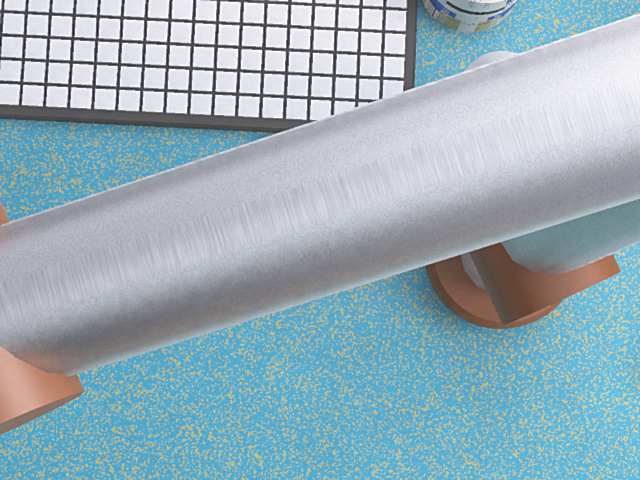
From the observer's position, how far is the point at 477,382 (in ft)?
4.01

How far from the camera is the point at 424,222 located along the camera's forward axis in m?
0.60

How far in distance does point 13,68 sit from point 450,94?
68.9 centimetres

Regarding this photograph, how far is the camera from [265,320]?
1.22 metres

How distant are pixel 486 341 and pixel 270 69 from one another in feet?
0.91

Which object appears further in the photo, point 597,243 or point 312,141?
point 597,243

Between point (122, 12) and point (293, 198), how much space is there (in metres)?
0.67

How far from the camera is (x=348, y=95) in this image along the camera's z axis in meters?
1.23

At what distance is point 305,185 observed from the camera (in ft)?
1.97

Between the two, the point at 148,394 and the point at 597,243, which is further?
the point at 148,394

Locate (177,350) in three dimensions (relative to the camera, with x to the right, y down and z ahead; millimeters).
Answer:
(-113, 87, 1218)

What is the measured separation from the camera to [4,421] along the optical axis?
24.24 inches

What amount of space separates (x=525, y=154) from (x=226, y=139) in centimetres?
67.1

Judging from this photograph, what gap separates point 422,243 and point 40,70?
2.238 feet

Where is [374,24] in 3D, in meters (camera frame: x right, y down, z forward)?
(0.044, -0.173, 1.233)

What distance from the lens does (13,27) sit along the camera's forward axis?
48.14 inches

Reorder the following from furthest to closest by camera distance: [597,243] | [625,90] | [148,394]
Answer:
[148,394], [597,243], [625,90]

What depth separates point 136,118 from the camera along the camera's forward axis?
4.008ft

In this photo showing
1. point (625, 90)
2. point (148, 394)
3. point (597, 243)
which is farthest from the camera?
point (148, 394)

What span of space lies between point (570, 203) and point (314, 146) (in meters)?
0.10

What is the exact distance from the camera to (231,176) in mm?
611

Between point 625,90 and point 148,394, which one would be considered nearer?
point 625,90

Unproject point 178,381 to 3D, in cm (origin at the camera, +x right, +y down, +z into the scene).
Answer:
(-11.2, 11.2, 121.6)
